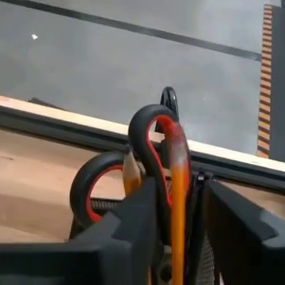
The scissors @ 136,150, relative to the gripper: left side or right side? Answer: Left.
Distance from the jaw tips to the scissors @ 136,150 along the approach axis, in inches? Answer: 0.4 in.
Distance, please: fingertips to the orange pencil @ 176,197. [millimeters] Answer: 5 mm.
